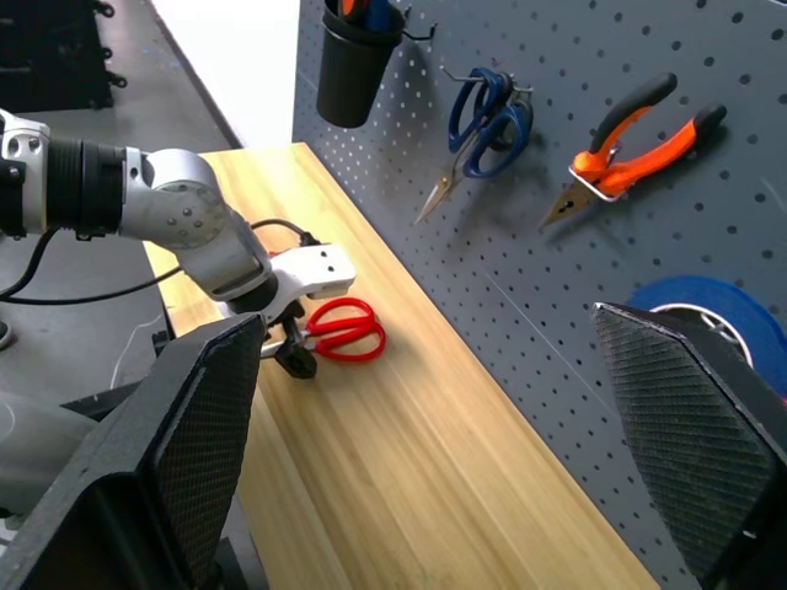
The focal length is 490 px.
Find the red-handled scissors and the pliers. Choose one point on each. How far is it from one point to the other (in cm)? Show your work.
Red-handled scissors: at (353, 328), depth ~ 54.9 cm
Pliers: at (603, 178), depth ~ 32.9 cm
Offset across the image ~ 22.0 cm
Depth offset = 54.9 - 32.9 = 22.0 cm
Distance = sqrt(offset across the image**2 + depth offset**2) = sqrt(22.0**2 + 22.0**2) = 31.1 cm
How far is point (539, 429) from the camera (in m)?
0.505
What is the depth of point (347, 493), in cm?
43.1
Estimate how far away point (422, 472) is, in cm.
45.6
